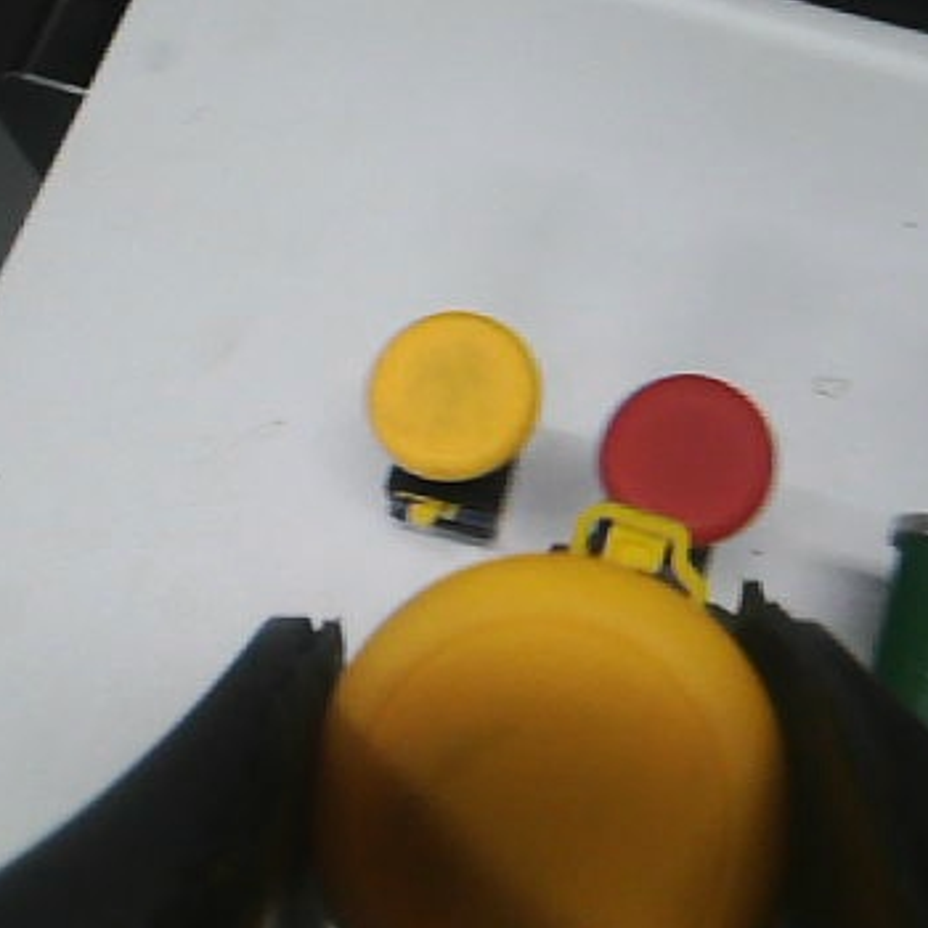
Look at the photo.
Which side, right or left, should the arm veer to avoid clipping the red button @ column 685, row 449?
left
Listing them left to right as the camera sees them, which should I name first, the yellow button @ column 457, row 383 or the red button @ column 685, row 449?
the yellow button
